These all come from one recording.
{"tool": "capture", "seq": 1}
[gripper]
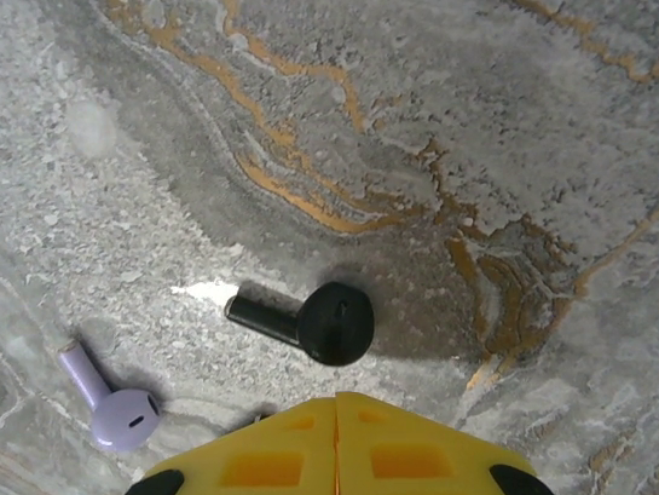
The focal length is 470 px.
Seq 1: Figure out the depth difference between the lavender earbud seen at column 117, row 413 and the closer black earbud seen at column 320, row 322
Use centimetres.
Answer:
About 2.5 centimetres.
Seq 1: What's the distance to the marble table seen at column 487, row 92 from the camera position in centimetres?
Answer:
Roughly 7.8 centimetres.
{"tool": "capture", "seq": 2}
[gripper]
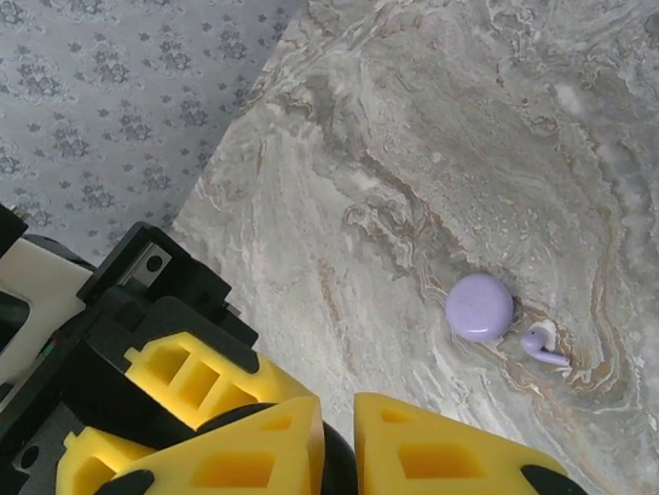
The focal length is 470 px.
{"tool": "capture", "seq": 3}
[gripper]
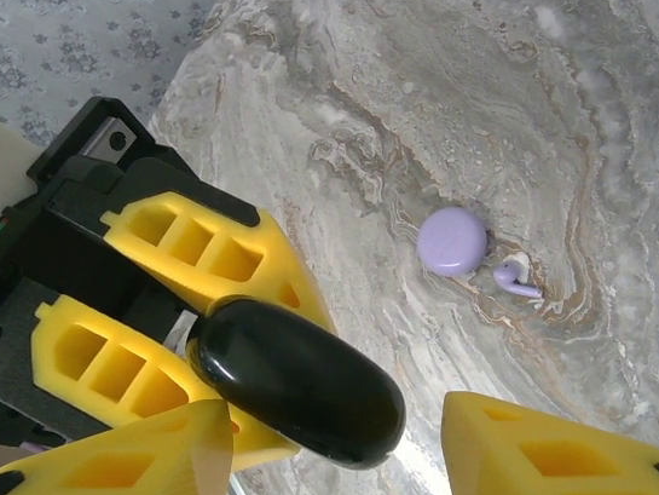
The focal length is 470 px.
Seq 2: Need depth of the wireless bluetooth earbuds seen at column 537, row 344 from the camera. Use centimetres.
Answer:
Roughly 31.3 centimetres from the viewpoint.
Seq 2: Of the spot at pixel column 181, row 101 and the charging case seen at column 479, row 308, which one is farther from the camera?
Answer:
The spot at pixel column 181, row 101, I'd say.
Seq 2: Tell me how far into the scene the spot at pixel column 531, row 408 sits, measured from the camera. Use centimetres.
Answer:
Somewhere near 31.4 centimetres.
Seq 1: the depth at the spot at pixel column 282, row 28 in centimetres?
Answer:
I'd estimate 8.1 centimetres.
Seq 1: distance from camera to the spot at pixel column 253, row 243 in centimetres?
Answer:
Somewhere near 10.1 centimetres.
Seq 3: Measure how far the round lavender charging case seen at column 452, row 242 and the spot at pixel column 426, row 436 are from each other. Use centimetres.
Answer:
roughly 13.5 centimetres
